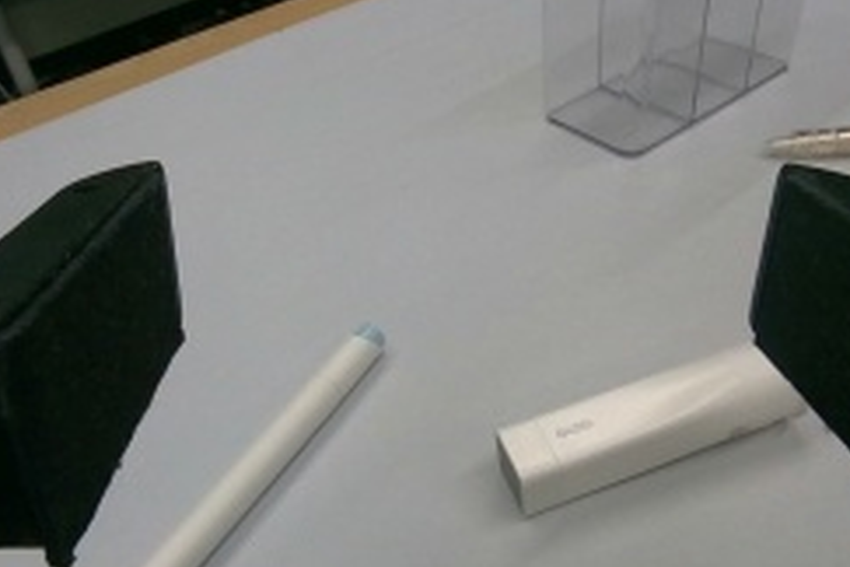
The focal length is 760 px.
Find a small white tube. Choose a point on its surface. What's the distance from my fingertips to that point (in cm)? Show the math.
Where the fingertips would meet: pixel (480, 255), depth ≈ 11.2 cm
Small white tube: pixel (620, 432), depth ≈ 21.3 cm
Forward = object depth - fingertip depth = 21.3 - 11.2 = 10.1 cm
Right of the fingertips ≈ 4.9 cm
Down from the fingertips ≈ 5.2 cm
Total distance = √(forward² + right² + down²) = √(10.1² + 4.9² + 5.2²) = 12.4 cm
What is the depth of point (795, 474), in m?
0.22
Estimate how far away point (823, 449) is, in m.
0.22
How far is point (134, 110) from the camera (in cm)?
45.7
